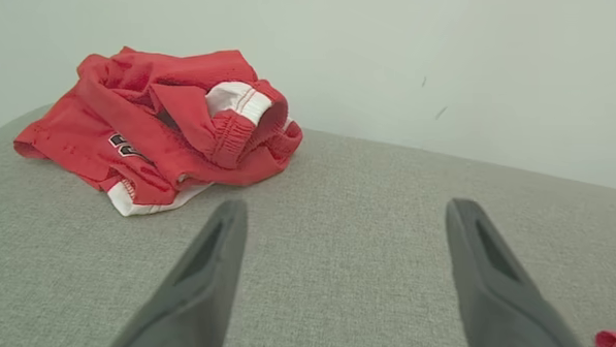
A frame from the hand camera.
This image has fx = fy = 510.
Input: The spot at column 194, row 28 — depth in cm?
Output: 60.7
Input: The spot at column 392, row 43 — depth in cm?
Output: 59.9
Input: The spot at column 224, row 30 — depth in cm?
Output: 60.6
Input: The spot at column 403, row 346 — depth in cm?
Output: 26.4
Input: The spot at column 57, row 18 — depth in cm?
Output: 61.1
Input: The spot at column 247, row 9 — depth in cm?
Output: 59.4
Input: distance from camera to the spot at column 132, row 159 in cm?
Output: 34.7
